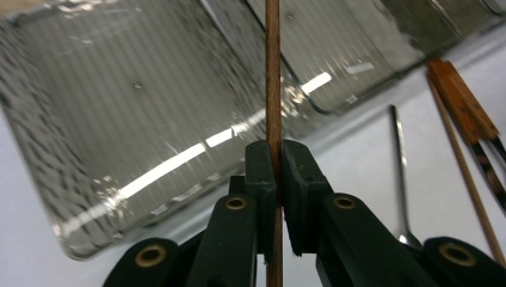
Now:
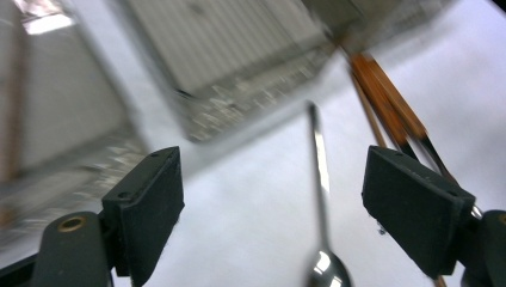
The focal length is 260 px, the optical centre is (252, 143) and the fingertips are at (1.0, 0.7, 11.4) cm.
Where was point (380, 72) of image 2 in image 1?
[457, 77]
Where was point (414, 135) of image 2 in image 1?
[486, 137]
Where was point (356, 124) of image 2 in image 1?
[431, 124]
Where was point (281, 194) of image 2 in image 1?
[368, 185]
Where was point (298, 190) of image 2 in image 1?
[382, 182]
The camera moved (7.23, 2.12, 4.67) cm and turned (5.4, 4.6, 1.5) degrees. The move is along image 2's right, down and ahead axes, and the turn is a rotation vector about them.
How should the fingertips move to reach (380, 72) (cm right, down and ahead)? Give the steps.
Match in image 1: (457, 77)
Lens distortion: small
Corrected for the turn = (457, 77) rotated by (-5.4, -4.6, -1.5) degrees = (420, 101)
Disparity in x = 420 - 380 = 40 px
Pixels from centre = 420 - 252 = 168 px
Depth = (focal length · move right - pixels from centre · move ahead) / disparity = (260 · 7.23 - 168 · 4.67) / 40 = (1879.8 - 784.56) / 40 = 1095.24 / 40 = 27.4 cm
Right of the camera = (x - centre x) · depth / focal length = (380 - 252) · 27.4 / 260 = 13.5 cm
Down from the camera = (y - centre y) · depth / focal length = (72 - 143) · 27.4 / 260 = -7.5 cm
Offset = (right, down, depth) - fingertips = (13.5, -7.5, 27.4) - (1.0, 0.7, 11.4) = (12.5, -8.2, 16.0) cm
Would the fingertips close on that exact spot? no
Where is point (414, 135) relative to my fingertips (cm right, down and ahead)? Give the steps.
Match in image 1: (486, 137)
Lens distortion: small
Corrected for the turn = (486, 137) rotated by (-5.4, -4.6, -1.5) degrees = (451, 156)
Disparity in x = 451 - 414 = 37 px
Pixels from centre = 451 - 252 = 199 px
Depth = (focal length · move right - pixels from centre · move ahead) / disparity = (260 · 7.23 - 199 · 4.67) / 37 = (1879.8 - 929.33) / 37 = 950.47 / 37 = 25.7 cm
Right of the camera ≈ 16.2 cm
Down from the camera ≈ -0.8 cm
Offset = (right, down, depth) - fingertips = (16.2, -0.8, 25.7) - (1.0, 0.7, 11.4) = (15.2, -1.5, 14.3) cm
Would the fingertips close on that exact spot? no
